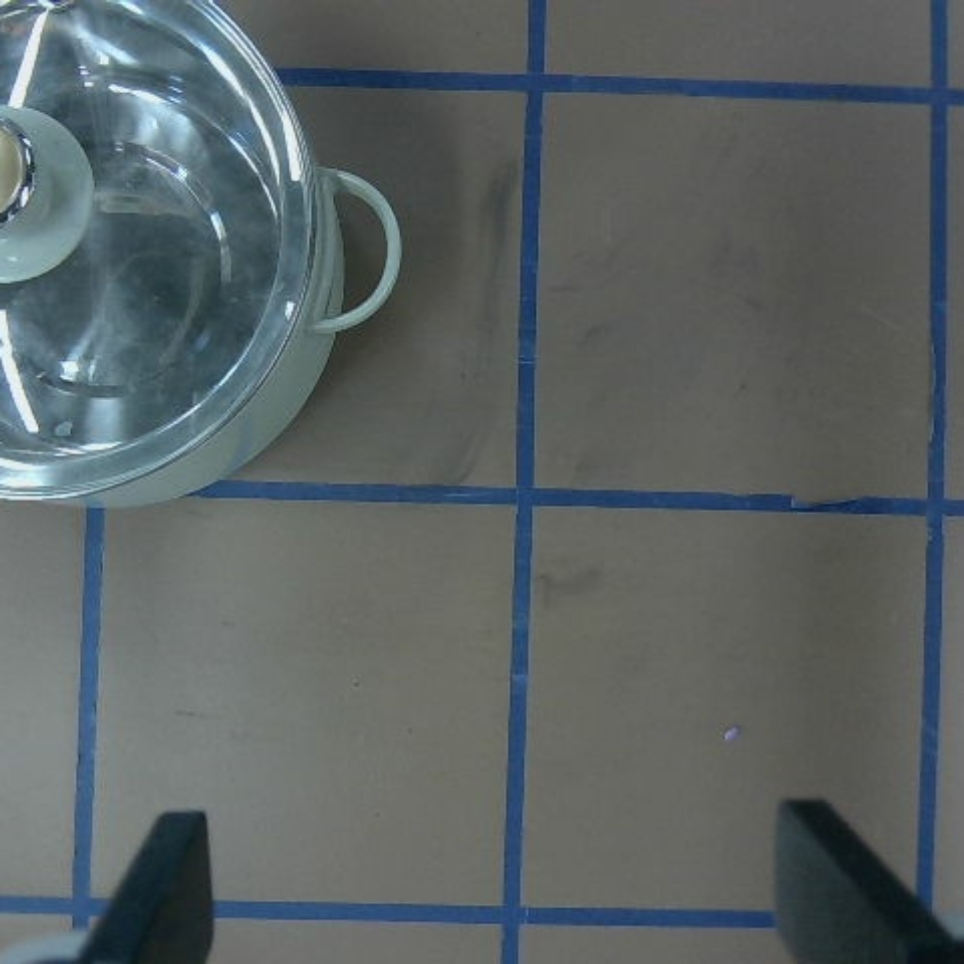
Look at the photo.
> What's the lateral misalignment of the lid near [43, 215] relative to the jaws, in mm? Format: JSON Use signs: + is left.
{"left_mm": 153}
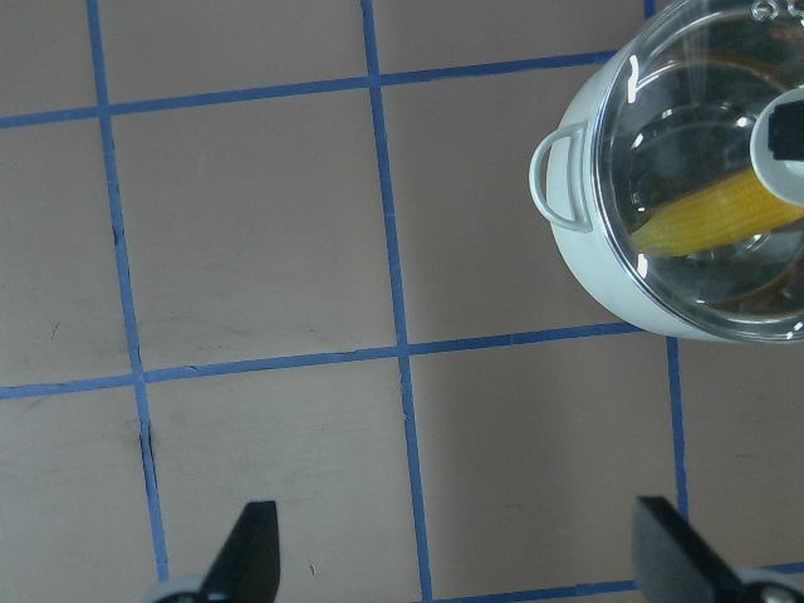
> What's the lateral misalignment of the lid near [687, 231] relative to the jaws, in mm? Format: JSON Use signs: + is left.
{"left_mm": -190}
